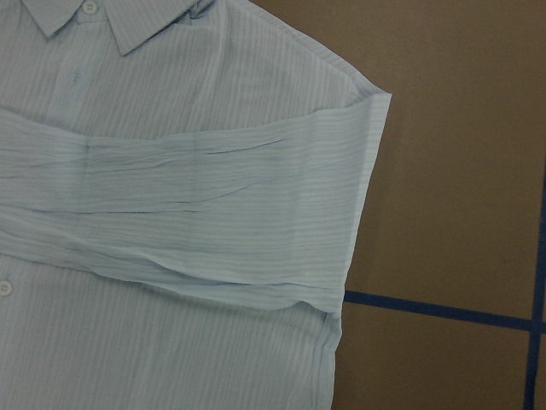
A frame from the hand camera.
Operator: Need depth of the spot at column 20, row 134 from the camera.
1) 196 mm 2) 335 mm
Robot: 2
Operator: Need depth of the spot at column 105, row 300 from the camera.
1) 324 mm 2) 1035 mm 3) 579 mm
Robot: 1
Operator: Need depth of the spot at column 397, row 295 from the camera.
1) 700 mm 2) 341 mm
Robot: 2
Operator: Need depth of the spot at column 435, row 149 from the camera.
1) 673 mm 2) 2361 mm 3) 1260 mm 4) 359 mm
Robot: 4
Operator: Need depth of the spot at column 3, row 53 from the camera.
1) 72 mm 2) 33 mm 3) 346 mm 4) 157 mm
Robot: 3
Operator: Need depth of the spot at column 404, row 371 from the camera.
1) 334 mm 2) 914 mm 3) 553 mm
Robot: 1
